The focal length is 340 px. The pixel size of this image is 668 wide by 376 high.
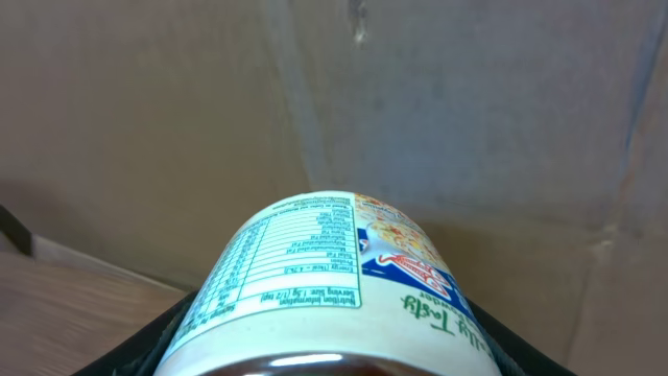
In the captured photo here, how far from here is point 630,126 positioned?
120 millimetres

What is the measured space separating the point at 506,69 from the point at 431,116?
1.32 inches

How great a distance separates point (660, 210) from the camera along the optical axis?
132mm

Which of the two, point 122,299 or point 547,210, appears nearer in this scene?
point 547,210

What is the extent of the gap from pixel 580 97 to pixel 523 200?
0.050 m

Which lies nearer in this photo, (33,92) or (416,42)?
(416,42)

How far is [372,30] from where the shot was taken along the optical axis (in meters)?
0.137

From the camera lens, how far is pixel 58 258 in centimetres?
47.4

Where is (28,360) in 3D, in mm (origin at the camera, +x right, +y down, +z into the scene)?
(-288, 166, 320)

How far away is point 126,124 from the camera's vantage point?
0.787 ft

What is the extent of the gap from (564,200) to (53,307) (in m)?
0.489

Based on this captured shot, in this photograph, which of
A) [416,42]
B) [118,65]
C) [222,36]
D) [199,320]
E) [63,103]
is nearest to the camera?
[199,320]

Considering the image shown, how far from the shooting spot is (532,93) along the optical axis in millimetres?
127

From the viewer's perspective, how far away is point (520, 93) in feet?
0.421

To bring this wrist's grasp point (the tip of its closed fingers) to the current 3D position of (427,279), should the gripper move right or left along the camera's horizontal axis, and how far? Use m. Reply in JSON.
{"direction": "right", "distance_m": 0.020}

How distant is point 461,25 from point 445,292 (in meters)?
0.100

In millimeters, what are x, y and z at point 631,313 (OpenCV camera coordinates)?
(147, 62, 164)

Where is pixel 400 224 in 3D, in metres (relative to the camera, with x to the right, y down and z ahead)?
(0.018, 0.010, 0.089)

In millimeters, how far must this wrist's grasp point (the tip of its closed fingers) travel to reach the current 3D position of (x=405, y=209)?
99

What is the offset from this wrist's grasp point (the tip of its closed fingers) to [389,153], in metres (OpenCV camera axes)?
(0.029, -0.051, 0.071)

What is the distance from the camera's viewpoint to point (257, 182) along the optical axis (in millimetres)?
218

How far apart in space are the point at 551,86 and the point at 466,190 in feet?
0.187

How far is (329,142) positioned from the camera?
6.96 inches

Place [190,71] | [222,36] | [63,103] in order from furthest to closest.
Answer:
[63,103], [190,71], [222,36]

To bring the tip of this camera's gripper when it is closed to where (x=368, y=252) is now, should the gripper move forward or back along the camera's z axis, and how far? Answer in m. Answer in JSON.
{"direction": "back", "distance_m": 0.023}

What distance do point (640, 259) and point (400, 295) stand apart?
14.8 cm

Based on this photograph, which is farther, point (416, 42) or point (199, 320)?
point (416, 42)
